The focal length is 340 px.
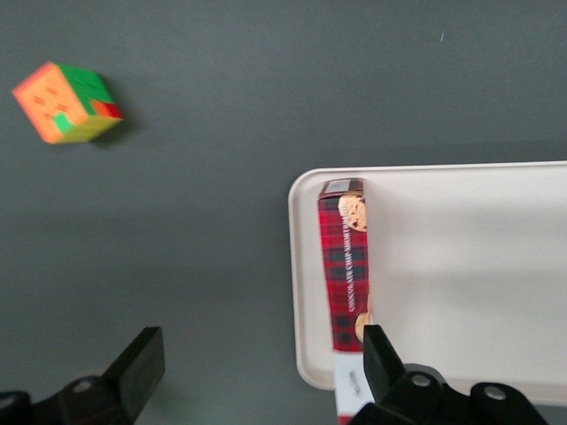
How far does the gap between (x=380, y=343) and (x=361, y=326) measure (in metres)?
0.165

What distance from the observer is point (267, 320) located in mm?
395

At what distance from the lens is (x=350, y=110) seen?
327 mm

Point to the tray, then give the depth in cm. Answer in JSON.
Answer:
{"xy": [461, 266], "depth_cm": 34.5}

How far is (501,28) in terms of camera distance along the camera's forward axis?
29.2 cm

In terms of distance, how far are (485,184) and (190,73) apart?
30.6cm

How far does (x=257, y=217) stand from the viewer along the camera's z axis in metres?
0.367

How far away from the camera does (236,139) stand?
1.148 feet

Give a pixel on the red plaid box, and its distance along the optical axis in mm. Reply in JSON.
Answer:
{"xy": [345, 266], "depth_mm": 273}

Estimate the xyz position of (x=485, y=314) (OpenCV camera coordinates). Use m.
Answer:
(0.205, 0.101, 0.353)

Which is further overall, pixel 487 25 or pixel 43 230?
pixel 43 230

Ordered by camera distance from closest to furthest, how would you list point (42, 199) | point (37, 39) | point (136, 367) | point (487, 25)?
1. point (136, 367)
2. point (487, 25)
3. point (37, 39)
4. point (42, 199)

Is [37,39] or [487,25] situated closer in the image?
[487,25]

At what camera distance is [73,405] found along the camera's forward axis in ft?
0.313

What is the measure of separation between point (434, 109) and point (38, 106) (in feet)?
1.205

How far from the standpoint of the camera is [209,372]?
42.4cm

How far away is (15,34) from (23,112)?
7.8 cm

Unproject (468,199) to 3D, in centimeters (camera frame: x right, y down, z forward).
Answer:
(17.5, -1.7, 32.9)

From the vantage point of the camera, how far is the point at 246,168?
0.356 metres
